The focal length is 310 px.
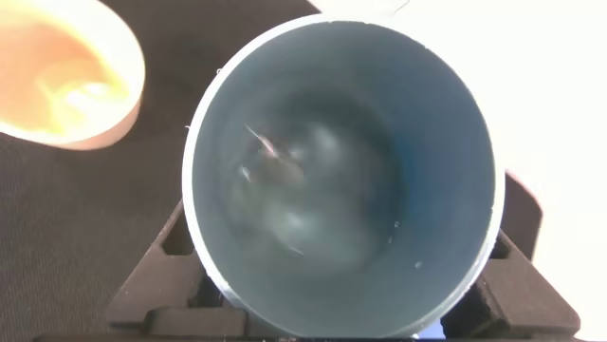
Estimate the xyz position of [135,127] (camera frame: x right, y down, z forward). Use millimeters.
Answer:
(-139, -39, 256)

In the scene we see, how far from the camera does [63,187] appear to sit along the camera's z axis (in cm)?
23.2

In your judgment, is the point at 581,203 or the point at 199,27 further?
the point at 581,203

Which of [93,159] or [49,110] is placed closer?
[49,110]

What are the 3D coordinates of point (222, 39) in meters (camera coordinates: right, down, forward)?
(-0.075, -0.129, 0.293)

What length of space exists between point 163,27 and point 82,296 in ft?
0.760

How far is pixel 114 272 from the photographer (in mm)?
243

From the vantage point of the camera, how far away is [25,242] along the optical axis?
22.1 cm

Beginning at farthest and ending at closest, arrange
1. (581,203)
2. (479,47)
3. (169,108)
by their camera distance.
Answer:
1. (581,203)
2. (479,47)
3. (169,108)

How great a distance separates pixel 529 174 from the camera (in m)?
0.506

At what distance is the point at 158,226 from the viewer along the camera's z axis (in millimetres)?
259

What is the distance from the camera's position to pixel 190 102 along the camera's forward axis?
0.276 meters

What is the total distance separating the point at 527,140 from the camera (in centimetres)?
51.0

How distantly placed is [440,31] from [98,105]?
440 millimetres

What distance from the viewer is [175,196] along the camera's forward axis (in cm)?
26.6

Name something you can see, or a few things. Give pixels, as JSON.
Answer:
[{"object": "teal cup", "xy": [342, 171]}]

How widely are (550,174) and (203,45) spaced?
0.587 metres

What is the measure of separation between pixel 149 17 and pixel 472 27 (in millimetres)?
461
